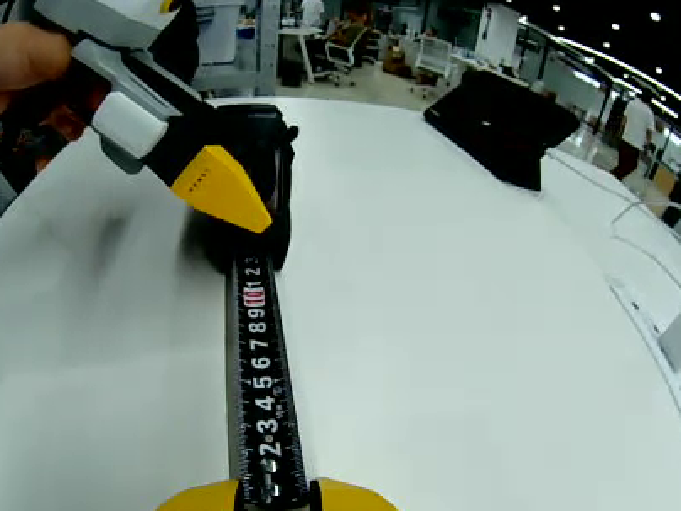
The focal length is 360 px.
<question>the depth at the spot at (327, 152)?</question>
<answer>Close to 37.1 centimetres.</answer>
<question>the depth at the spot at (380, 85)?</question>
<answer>Close to 411.9 centimetres.</answer>
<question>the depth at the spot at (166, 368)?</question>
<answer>Close to 14.8 centimetres.</answer>
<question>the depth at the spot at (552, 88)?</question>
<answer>Close to 433.5 centimetres.</answer>
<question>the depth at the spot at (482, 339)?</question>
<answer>Close to 19.8 centimetres.</answer>
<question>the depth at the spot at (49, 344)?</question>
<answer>Close to 14.0 centimetres.</answer>
